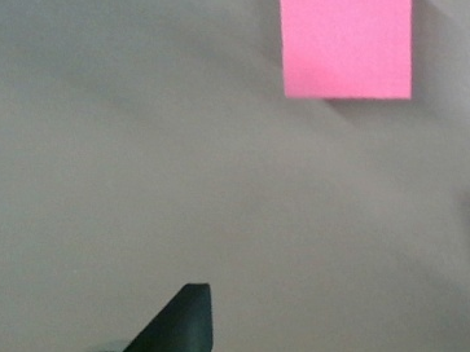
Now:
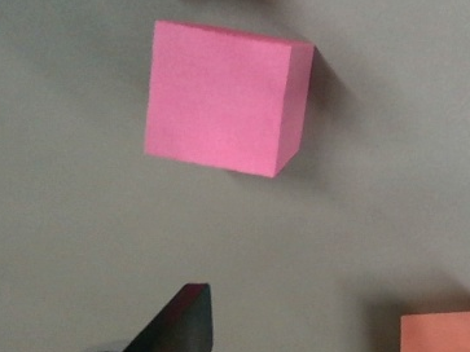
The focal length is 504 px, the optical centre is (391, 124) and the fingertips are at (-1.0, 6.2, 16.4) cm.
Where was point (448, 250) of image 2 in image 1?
out of view
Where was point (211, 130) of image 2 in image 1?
[346, 61]
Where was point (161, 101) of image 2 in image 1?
[294, 42]
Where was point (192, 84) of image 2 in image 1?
[322, 22]
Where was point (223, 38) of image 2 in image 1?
out of view
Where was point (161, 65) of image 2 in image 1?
[289, 8]
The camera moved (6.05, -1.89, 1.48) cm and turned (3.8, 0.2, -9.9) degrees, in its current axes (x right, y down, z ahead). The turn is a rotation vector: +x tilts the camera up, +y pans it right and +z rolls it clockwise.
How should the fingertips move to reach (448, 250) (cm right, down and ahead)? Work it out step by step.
Match in image 1: out of view, so can't triangulate
Estimated depth ≈ 29.0 cm
Right of the camera = (x - centre x) · depth / focal length = (448 - 391) · 29.0 / 504 = 3.3 cm
Down from the camera = (y - centre y) · depth / focal length = (250 - 124) · 29.0 / 504 = 7.2 cm
From the fingertips = (right, down, depth) - fingertips = (3.3, 7.2, 29.0) - (-1.0, 6.2, 16.4) = (4.3, 1.0, 12.6) cm
Between the fingers? no
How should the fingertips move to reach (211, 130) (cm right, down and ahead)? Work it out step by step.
Match in image 1: (346, 61)
Lens distortion: small
Without the rotation = (346, 61) rotated by (-3.8, -0.2, 9.9) degrees = (353, 88)
Shift in x = 353 - 211 = 142 px
Pixels from centre = 353 - 391 = -38 px
Depth = (focal length · move right - pixels from centre · move ahead) / shift = (504 · 6.05 - (-38) · 1.48) / 142 = (3049.2 - (-56.24)) / 142 = 3105.44 / 142 = 21.9 cm
Right of the camera = (x - centre x) · depth / focal length = (211 - 391) · 21.9 / 504 = -7.8 cm
Down from the camera = (y - centre y) · depth / focal length = (130 - 124) · 21.9 / 504 = 0.3 cm
From the fingertips = (right, down, depth) - fingertips = (-7.8, 0.3, 21.9) - (-1.0, 6.2, 16.4) = (-6.8, -5.9, 5.5) cm
Between the fingers? no
